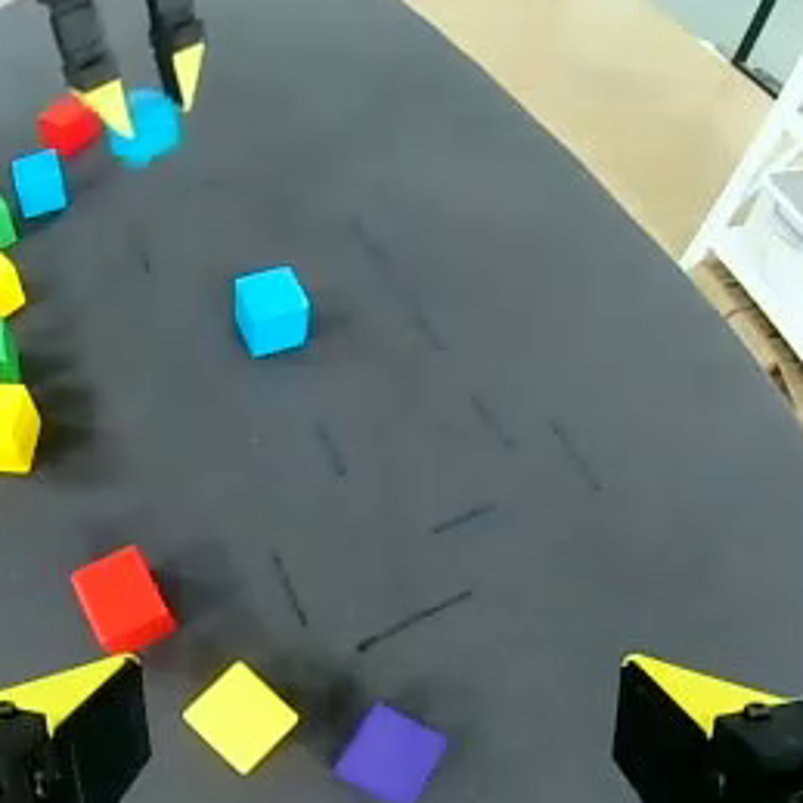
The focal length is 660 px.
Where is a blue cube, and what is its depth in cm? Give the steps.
Location: (271, 302)
Edge pixels: (262, 271), (282, 349)
Size in pixels = sqrt((282 - 262)^2 + (349 - 271)^2) = 81 px
True size: about 4.1 cm
Depth = focal length * true size / size in pixels = 660 * 4.1 / 81 = 33.4 cm
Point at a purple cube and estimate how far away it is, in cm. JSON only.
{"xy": [395, 751], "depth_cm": 21.5}
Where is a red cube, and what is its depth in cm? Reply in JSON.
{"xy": [119, 596], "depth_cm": 22.6}
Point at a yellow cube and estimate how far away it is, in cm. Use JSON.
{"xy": [237, 714], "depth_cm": 21.2}
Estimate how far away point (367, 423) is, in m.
0.32
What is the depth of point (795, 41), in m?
2.53
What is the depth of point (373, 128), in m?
0.46
